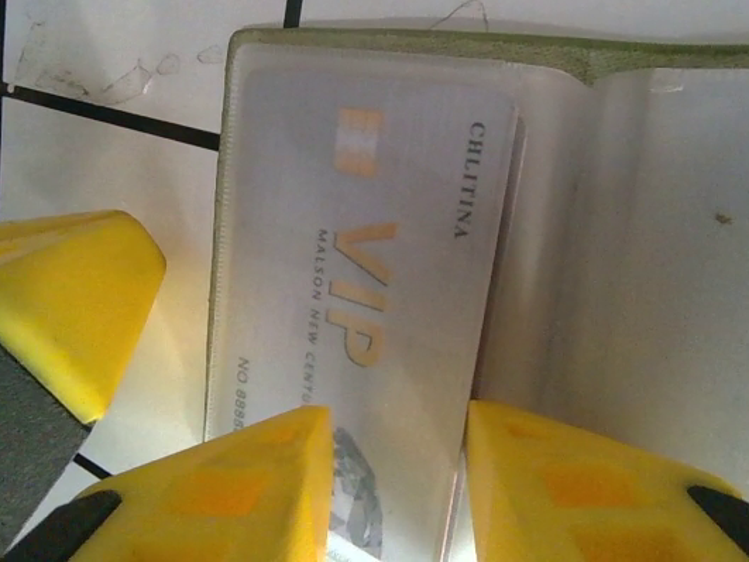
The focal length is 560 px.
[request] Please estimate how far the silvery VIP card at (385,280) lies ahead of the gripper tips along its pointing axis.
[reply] 1.4 centimetres.
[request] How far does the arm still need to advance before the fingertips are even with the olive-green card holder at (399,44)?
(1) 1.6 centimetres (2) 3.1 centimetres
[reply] 2
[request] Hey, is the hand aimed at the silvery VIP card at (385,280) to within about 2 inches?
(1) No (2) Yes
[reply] 2
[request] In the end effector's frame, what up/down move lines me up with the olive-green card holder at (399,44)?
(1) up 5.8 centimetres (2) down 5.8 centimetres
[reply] 1
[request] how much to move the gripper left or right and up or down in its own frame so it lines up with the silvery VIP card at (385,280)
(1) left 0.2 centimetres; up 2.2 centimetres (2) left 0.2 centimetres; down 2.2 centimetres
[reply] 1
